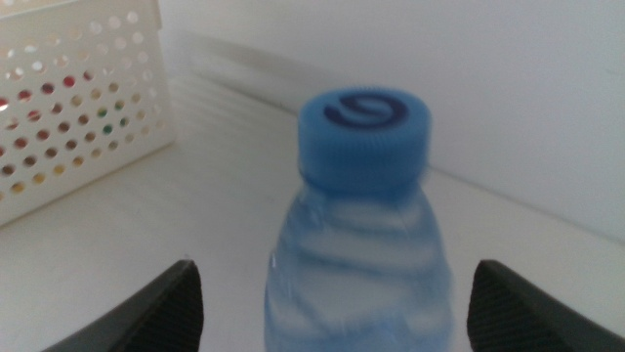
Give me the range from the camera to point (323, 93). Answer in millimetres. A rough figure will do.
Answer:
423
Measured from the camera, is point (63, 76) farther than point (551, 88)? Write 1 for yes and 0 for no.
Answer:
1
Depth check: which is nearer the camera, point (302, 161) or point (78, 58)?
Answer:
point (78, 58)
